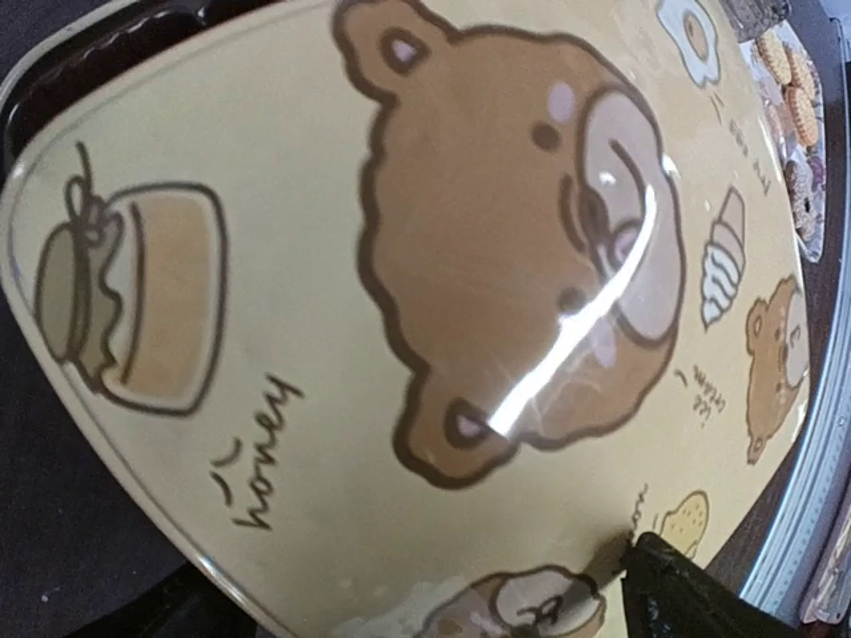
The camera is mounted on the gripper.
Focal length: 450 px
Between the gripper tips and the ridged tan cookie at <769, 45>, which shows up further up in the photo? the ridged tan cookie at <769, 45>
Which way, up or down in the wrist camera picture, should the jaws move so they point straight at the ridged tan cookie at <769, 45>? up
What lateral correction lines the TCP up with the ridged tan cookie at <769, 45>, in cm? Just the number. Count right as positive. +24.9
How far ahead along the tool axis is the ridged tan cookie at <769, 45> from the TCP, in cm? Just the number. 23.5
